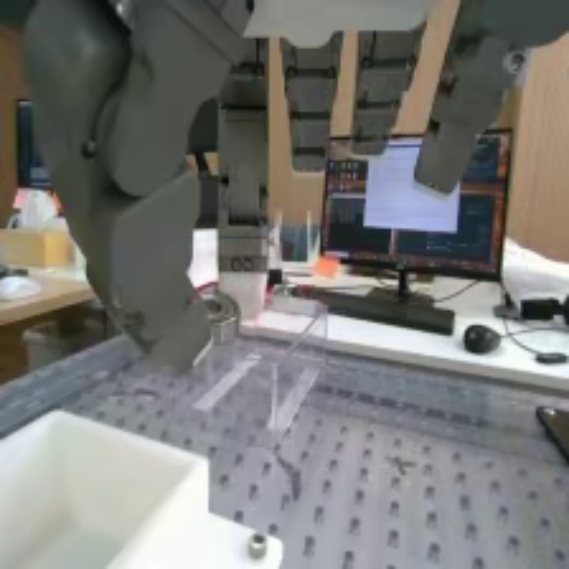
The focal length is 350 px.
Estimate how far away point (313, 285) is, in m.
1.258
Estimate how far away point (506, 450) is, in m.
0.309
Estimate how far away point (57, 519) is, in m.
0.201
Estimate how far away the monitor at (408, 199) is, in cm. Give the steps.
Real size ~ 52.1 cm
Edges: (326, 193), (503, 206)
Apparent size = sqrt((503 - 326)**2 + (206 - 193)**2) = 177 px
Depth = focal length * real size / apparent size = 350 * 52.1 / 177 = 103.0 cm
